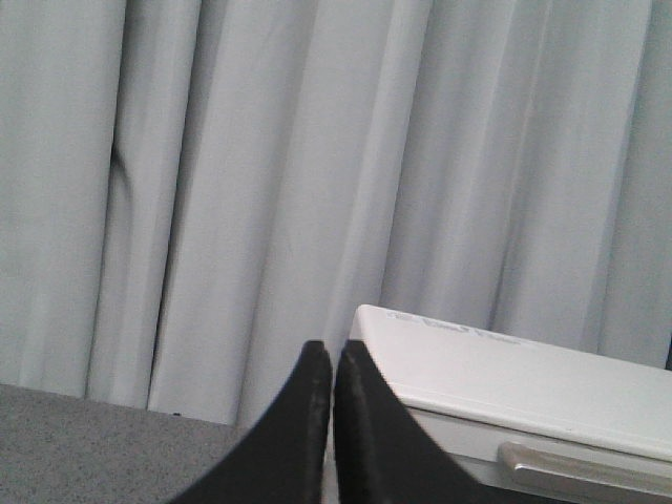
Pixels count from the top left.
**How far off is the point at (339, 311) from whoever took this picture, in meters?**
approx. 0.615 meters

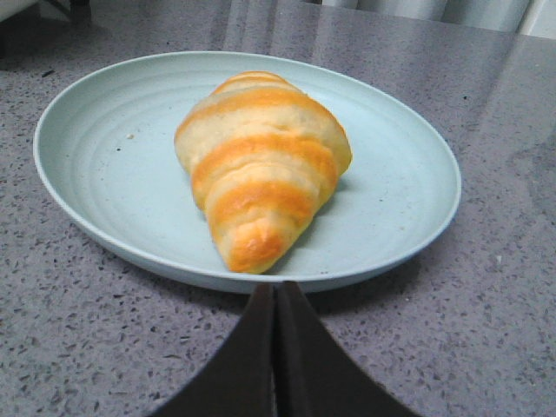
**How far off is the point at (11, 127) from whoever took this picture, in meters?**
approx. 0.235 meters

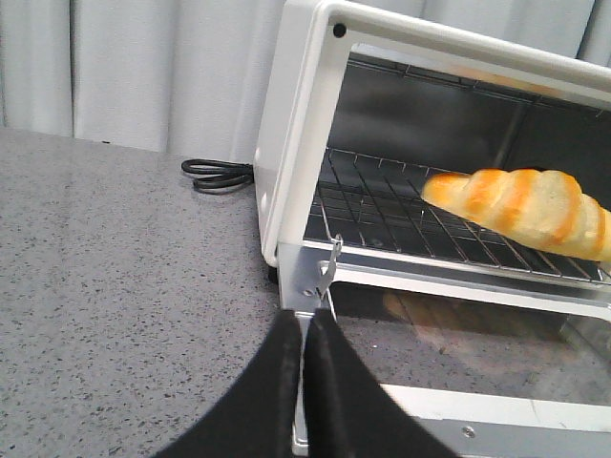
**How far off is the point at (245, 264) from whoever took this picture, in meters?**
approx. 0.378 meters

